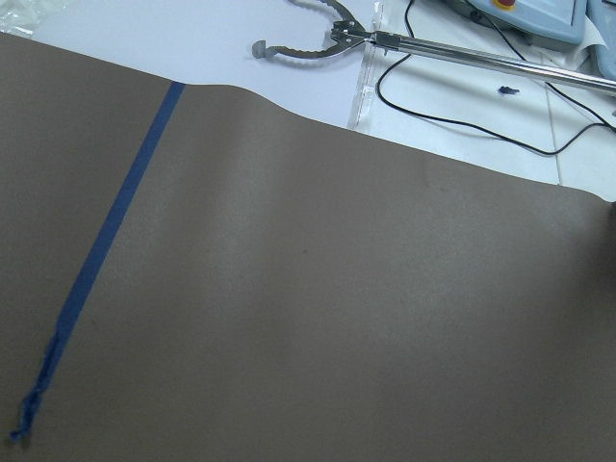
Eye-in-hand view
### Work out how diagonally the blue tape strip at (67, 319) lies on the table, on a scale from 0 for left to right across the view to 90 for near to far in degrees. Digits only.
80

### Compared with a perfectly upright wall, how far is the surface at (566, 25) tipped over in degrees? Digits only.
83

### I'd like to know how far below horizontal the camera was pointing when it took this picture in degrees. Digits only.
58

